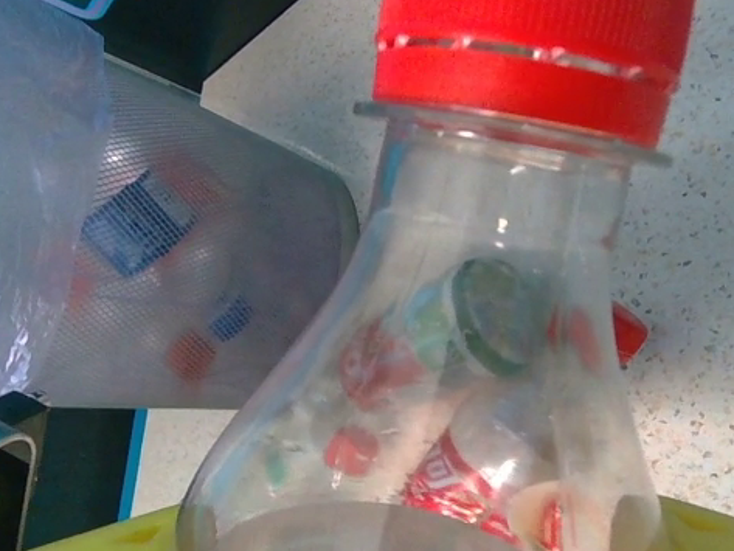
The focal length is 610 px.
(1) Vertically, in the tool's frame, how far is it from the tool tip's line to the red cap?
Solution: up by 2.8 in
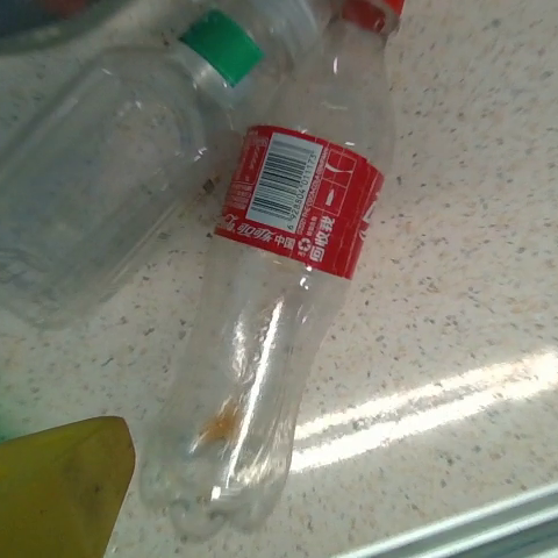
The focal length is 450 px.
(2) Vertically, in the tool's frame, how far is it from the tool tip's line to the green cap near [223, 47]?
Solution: up by 2.9 in
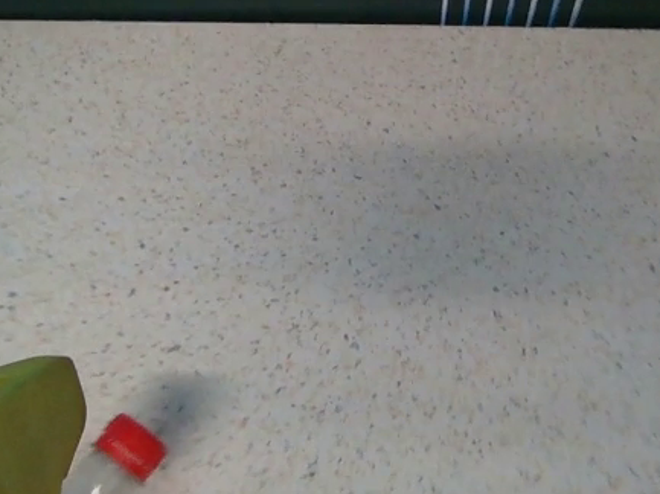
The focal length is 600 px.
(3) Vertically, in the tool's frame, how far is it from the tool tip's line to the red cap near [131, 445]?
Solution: down by 6.1 in
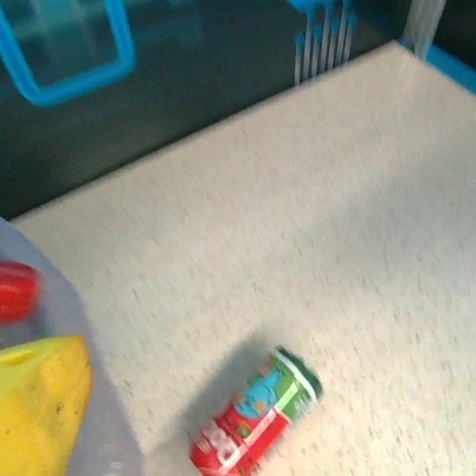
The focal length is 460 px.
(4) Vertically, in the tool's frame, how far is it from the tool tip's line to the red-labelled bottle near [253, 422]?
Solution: down by 11.0 in
